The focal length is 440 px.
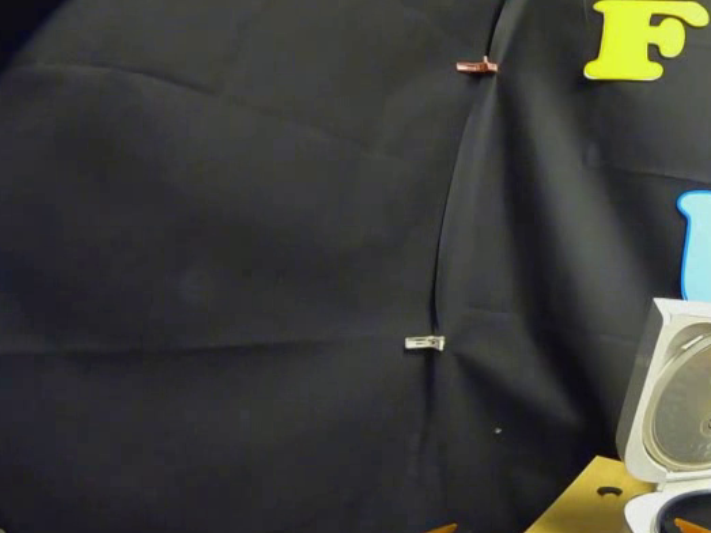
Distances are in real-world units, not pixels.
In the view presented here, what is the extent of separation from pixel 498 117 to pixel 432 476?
97.7cm

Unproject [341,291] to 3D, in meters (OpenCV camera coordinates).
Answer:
(-0.025, 0.050, 0.791)

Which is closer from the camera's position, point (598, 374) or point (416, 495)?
point (598, 374)

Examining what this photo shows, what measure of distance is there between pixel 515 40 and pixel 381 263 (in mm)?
739

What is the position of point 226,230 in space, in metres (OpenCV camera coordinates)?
(-0.203, -0.065, 0.648)

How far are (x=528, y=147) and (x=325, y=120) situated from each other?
454 millimetres

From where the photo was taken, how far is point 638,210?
28.55 inches

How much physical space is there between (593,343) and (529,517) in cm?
52.0

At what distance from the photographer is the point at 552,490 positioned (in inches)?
30.75

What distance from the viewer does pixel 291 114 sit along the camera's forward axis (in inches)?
27.41

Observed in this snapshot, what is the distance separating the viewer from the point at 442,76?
90.7cm

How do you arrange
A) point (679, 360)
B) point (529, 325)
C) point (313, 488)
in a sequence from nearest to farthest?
point (679, 360) < point (313, 488) < point (529, 325)

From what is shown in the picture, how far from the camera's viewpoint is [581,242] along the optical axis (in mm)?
784

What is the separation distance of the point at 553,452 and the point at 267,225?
774 millimetres

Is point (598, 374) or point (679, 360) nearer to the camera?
point (679, 360)

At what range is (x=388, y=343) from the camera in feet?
2.834

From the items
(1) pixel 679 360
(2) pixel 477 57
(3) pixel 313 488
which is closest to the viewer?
(1) pixel 679 360

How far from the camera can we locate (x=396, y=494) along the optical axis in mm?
856

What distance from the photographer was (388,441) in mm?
852

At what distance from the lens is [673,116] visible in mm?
690

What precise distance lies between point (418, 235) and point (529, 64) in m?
0.559

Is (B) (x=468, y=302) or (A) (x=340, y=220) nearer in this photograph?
(A) (x=340, y=220)

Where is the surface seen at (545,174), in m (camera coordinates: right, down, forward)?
(0.384, -0.232, 0.845)
